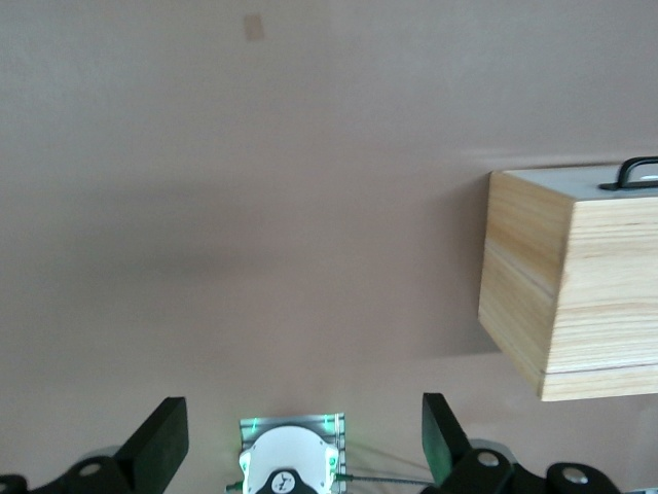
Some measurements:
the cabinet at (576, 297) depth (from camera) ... 444 millimeters
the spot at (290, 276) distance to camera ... 627 millimeters
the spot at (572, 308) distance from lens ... 447 millimeters
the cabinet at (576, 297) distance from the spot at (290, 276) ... 386 millimeters
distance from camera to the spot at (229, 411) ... 705 millimeters
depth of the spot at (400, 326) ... 668 millimeters
